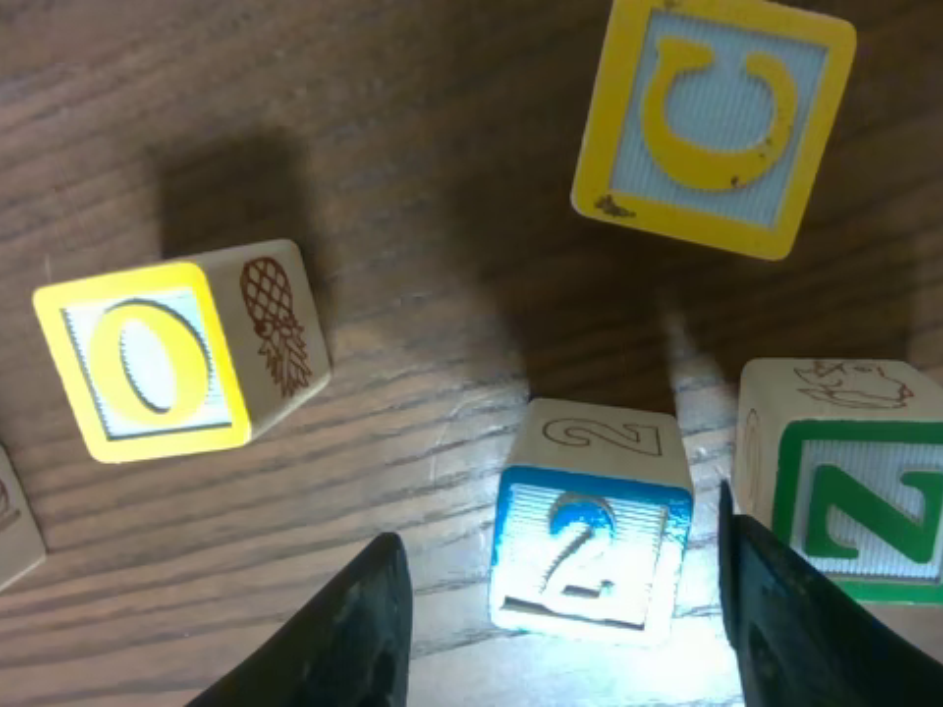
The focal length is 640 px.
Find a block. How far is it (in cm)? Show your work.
Pixel: (185, 336)
Endpoints: (166, 261), (206, 449)
Span in pixels = √((206 - 166)² + (449 - 261)²) = 192 px
Real span ≈ 3.0 cm
Depth = focal length × real span / span in pixels = 640 × 3.0 / 192 = 10.0 cm
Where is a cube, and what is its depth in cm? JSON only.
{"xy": [865, 448], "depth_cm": 9.0}
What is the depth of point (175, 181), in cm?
12.1
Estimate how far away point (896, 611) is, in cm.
12.9
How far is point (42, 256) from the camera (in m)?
0.128
